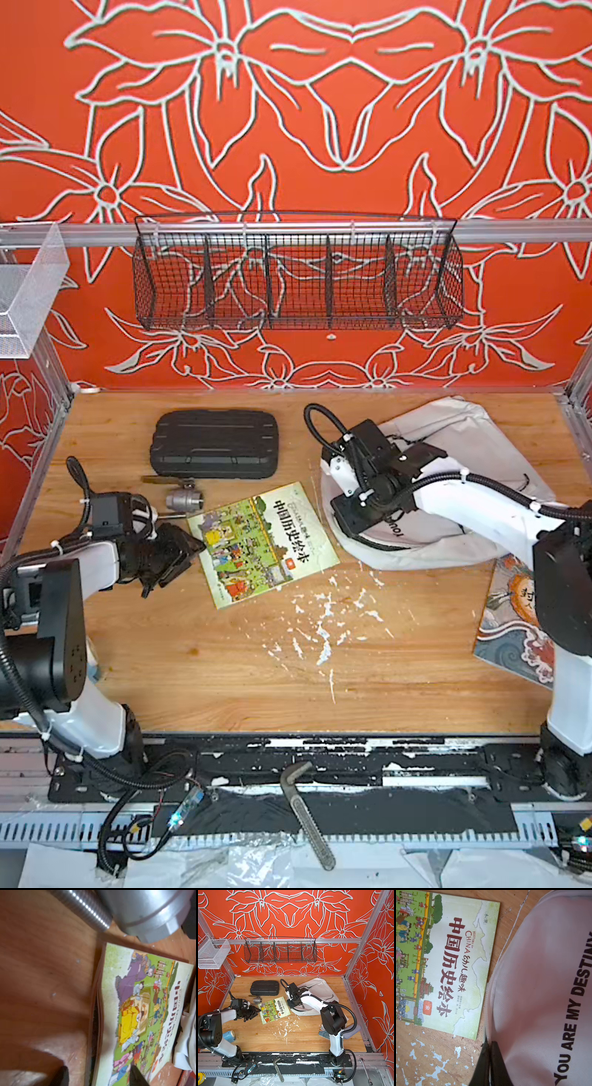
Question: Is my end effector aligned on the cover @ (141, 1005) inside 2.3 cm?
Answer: no

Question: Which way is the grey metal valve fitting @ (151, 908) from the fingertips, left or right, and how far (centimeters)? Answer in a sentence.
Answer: The side offset from the fingertips to the grey metal valve fitting @ (151, 908) works out to 2.7 cm to the right.

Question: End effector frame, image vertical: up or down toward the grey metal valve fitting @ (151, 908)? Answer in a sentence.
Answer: To be aimed dead at the grey metal valve fitting @ (151, 908), I should move in my camera view up.

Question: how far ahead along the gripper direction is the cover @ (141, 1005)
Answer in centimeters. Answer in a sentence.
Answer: Measured along the approach axis, the fingertips are short of the cover @ (141, 1005) by 5.6 cm.

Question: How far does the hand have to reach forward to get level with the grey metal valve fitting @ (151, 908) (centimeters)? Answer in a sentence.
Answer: The forward distance from the fingertips along the gripper's axis to the grey metal valve fitting @ (151, 908) is 1.6 cm.

